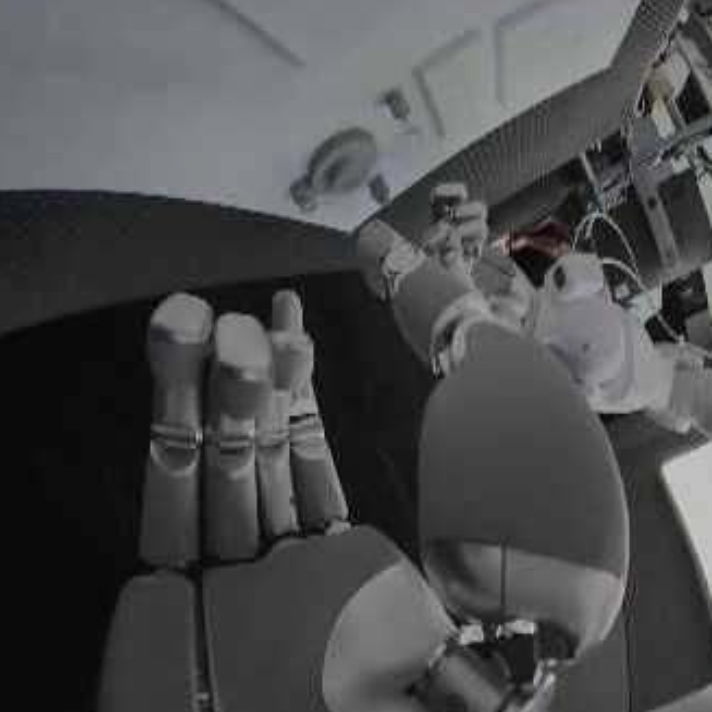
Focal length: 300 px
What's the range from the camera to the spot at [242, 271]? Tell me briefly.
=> The camera is separated from the spot at [242, 271] by 13.9in.
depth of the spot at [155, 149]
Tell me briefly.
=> The spot at [155, 149] is at a depth of 5.0in.
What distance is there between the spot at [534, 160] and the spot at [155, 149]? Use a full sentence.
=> Measured point to point, the spot at [534, 160] and the spot at [155, 149] are 23.3in apart.
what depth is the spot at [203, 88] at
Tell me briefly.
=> The spot at [203, 88] lies at roughly 4.4in from the camera.
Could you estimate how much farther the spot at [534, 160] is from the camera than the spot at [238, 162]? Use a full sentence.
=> Behind the spot at [238, 162], at a greater camera distance, sits the spot at [534, 160], by 10.8in.
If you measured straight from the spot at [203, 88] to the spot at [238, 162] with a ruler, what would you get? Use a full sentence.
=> Measured point to point, the spot at [203, 88] and the spot at [238, 162] are 2.6in apart.
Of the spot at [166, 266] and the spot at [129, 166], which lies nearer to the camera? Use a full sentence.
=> Between the spot at [166, 266] and the spot at [129, 166], the lens is nearest to the spot at [129, 166].
